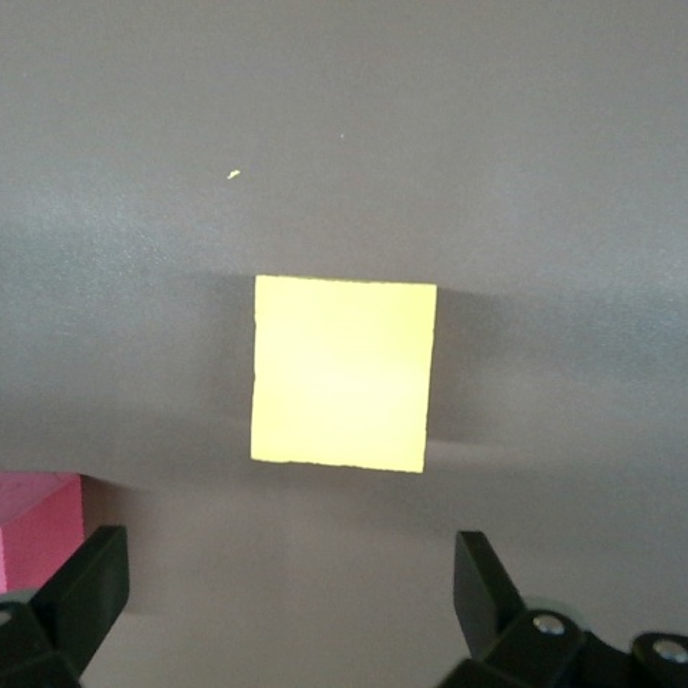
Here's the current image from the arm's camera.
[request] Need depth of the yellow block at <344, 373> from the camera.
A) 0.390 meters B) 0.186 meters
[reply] B
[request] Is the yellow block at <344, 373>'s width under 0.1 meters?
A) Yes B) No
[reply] A
